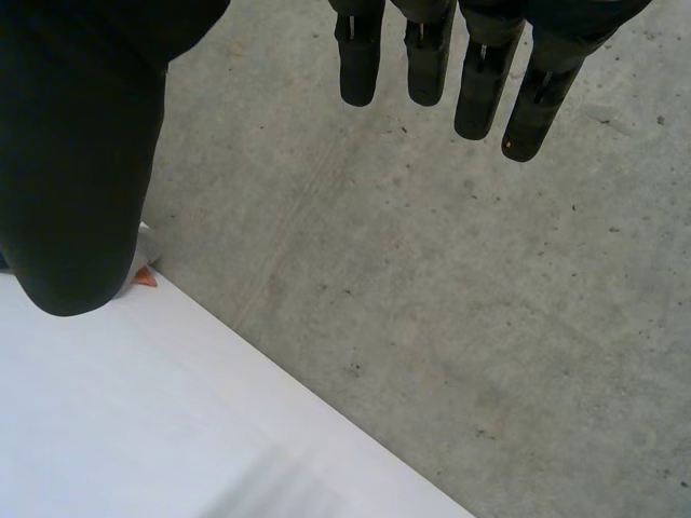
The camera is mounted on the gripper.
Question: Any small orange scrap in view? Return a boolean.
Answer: true

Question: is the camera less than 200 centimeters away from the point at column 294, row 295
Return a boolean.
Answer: true

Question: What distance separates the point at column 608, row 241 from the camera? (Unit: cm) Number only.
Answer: 57.0

